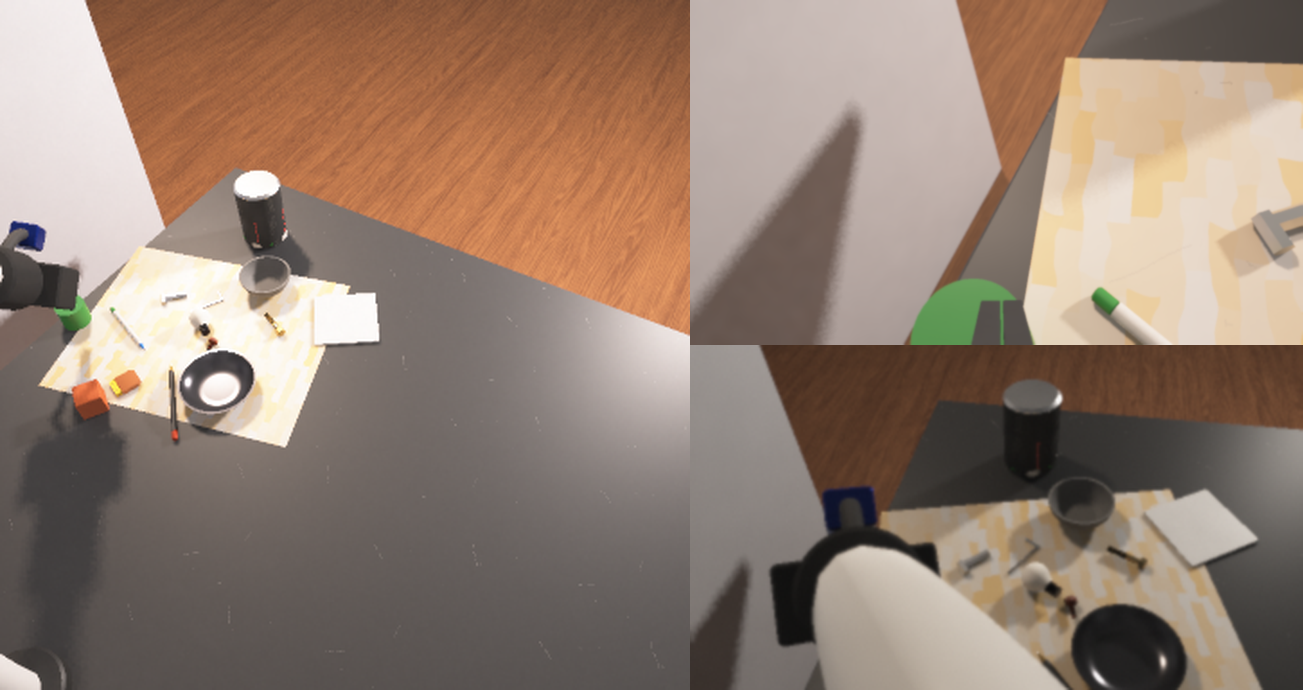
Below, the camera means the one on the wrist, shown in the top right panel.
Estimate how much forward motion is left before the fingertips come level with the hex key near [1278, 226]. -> 0.062 meters
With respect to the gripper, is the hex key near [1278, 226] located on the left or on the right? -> right
